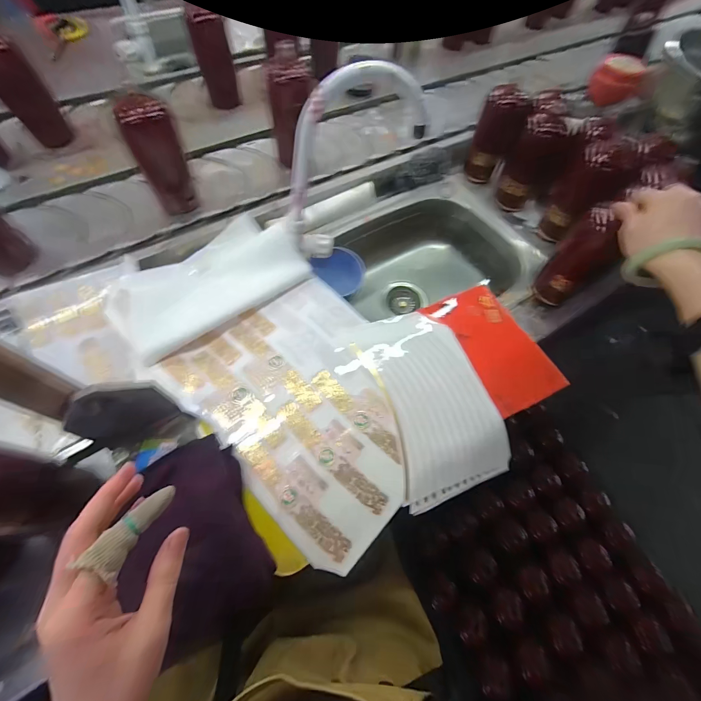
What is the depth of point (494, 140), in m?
0.62
